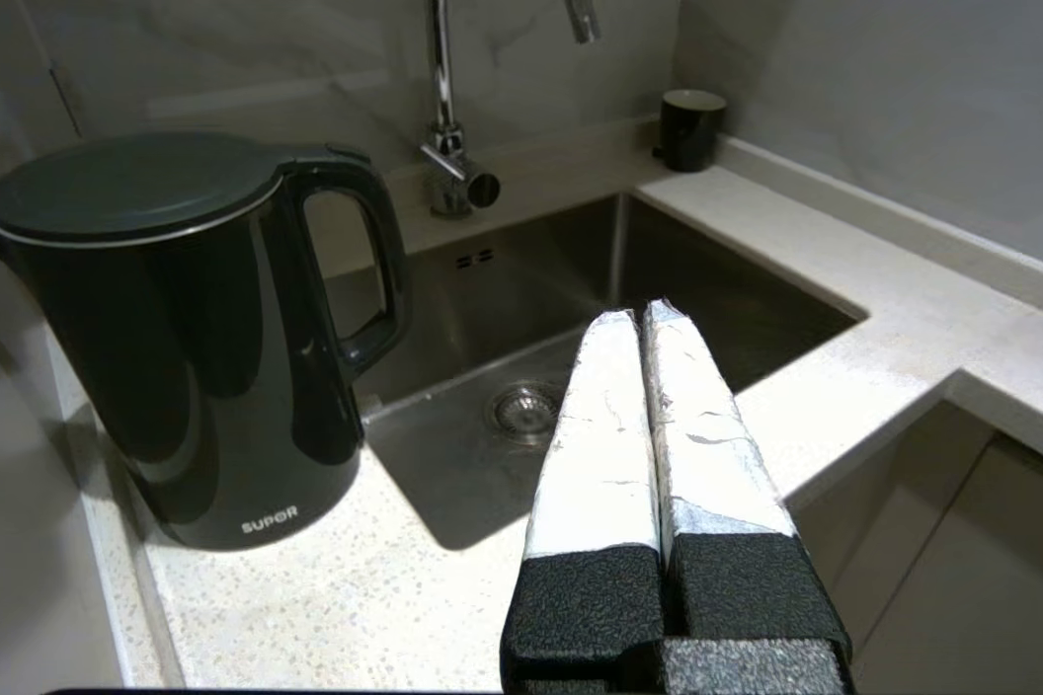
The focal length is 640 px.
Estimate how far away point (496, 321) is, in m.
0.781
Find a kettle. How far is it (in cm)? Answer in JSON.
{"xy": [142, 225], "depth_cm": 28.6}
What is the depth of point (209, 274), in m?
0.310
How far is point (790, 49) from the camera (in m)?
0.764
